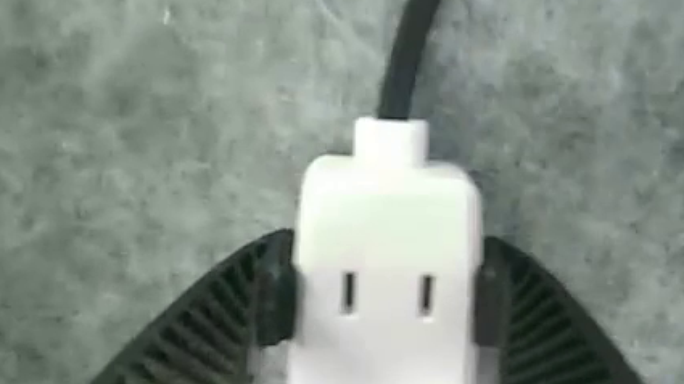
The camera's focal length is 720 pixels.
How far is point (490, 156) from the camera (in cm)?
12.5
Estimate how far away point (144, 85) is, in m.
0.13
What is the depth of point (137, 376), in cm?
9.1
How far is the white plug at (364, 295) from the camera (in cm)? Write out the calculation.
Real size ≈ 2.7 cm
Edge pixels: (299, 292), (471, 300)
Size in the image = √((471 − 299)² + (300 − 292)²) = 172 px
Distance from the camera = focal length × real size ÷ size in the image = 720 × 2.7 ÷ 172 = 11.3 cm
